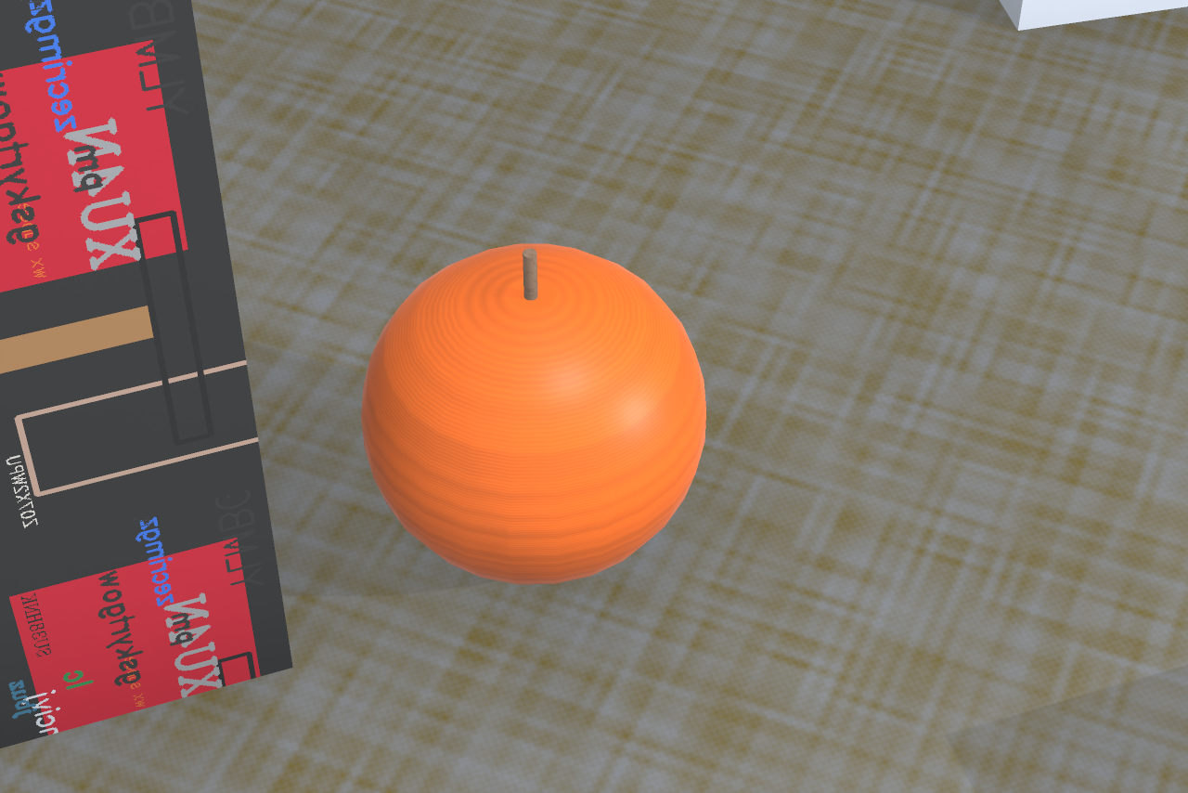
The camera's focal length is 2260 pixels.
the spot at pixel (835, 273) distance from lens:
19.6 inches
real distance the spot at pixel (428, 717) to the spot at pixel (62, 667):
2.6 inches
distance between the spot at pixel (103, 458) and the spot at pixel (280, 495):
3.4 inches
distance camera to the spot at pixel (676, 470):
16.1 inches
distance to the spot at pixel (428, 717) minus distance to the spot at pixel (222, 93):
-5.2 inches
